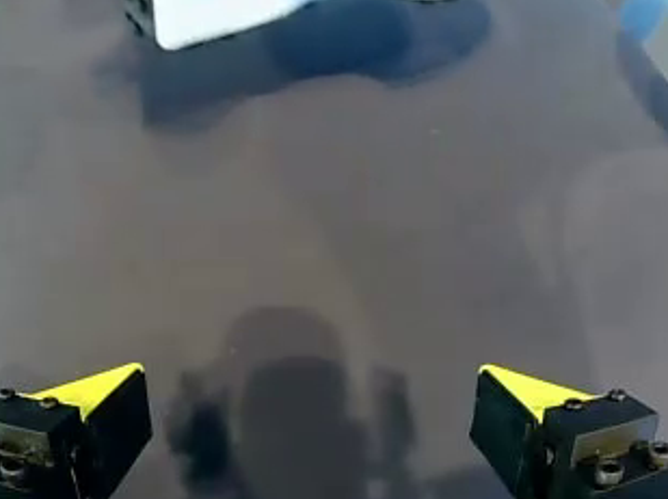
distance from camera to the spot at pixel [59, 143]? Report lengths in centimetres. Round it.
~28 centimetres
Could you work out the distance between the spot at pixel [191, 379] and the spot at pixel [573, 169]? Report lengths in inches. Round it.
~12 inches
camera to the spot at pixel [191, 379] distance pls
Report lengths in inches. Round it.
~10 inches
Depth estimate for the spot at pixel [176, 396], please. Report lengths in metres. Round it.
~0.24 metres
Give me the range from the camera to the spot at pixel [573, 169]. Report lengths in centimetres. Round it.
~31 centimetres
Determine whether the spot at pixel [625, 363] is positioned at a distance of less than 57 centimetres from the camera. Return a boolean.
True
